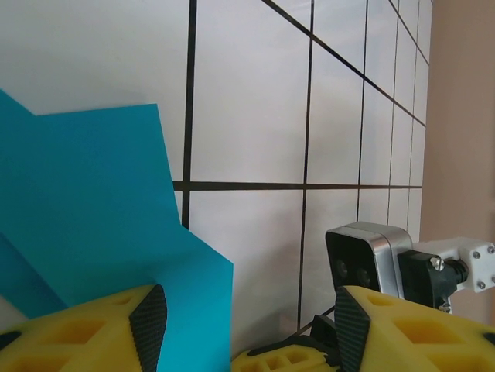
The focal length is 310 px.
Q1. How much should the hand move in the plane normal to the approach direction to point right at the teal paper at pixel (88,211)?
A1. 5.0cm left, 2.4cm up

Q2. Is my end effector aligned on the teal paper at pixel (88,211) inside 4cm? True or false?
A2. false

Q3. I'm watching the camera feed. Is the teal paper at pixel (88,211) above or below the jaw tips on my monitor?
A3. above

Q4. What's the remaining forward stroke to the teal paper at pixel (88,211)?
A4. 1.2cm

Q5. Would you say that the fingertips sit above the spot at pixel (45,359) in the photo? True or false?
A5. true

